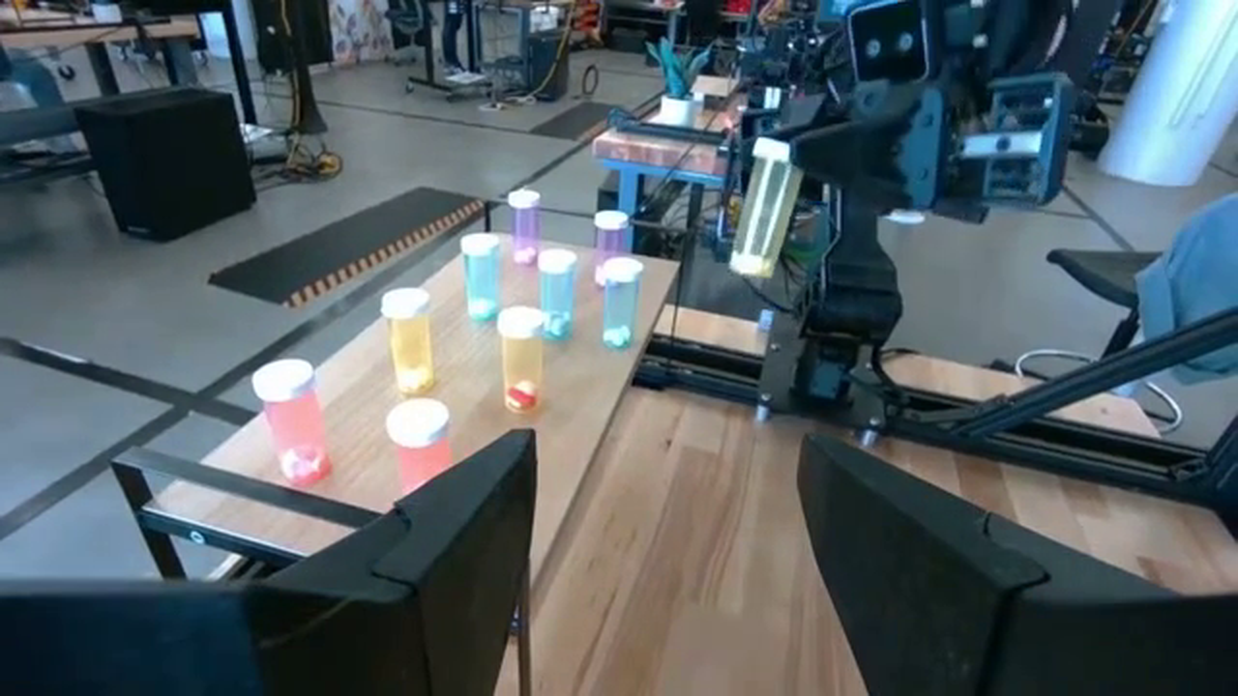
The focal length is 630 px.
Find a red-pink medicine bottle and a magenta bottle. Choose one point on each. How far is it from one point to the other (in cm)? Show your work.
Red-pink medicine bottle: at (285, 376), depth ≈ 29.8 cm
Magenta bottle: at (523, 200), depth ≈ 55.2 cm
Gap in the image plane ≈ 16.3 cm
Depth gap = 55.2 - 29.8 = 25.4 cm
Straight-line distance = √(gap in the image plane² + depth gap²) = √(16.3² + 25.4²) = 30.2 cm
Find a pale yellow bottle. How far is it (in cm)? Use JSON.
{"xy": [407, 302], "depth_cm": 37.8}
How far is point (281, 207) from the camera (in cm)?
339.0
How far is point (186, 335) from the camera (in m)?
2.248
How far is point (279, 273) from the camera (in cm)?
272.4
